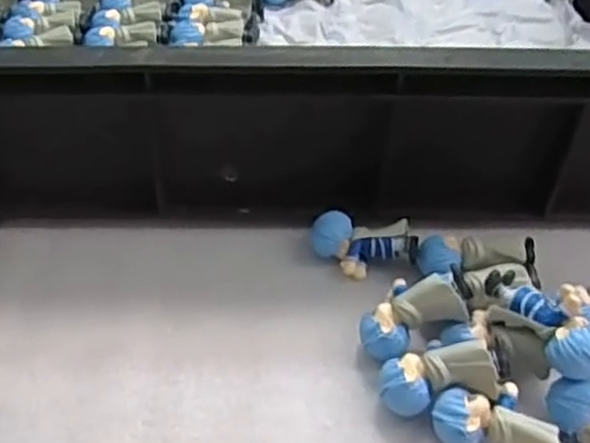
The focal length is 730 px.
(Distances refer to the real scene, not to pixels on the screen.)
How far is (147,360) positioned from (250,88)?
158mm

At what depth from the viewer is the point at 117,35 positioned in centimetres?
51.4

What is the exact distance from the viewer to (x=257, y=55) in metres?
0.385

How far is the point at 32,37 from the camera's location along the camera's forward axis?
502mm

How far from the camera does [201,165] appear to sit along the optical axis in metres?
0.439

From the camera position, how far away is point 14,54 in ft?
1.209

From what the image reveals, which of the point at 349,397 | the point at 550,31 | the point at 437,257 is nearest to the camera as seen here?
the point at 349,397

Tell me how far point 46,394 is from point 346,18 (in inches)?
14.78

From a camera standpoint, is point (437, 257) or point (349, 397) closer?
point (349, 397)

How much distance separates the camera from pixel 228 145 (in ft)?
1.436

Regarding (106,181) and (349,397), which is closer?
(349,397)

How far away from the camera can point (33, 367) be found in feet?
1.249

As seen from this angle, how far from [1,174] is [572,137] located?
33.2cm

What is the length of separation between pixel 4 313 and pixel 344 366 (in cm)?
19.3

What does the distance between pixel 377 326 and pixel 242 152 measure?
13.6cm

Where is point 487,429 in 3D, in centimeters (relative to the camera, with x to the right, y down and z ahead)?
(8.8, 9.6, 34.9)

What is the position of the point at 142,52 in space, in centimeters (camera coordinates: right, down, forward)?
(-8.1, -9.0, 37.4)

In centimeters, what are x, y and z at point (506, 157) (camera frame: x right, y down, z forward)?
(12.2, -3.8, 43.0)

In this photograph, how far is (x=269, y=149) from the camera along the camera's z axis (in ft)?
1.460

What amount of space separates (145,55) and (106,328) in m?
0.152

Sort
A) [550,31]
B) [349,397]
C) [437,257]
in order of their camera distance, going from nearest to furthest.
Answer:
[349,397] → [437,257] → [550,31]

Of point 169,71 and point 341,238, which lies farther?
point 341,238

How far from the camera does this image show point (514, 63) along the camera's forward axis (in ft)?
1.262
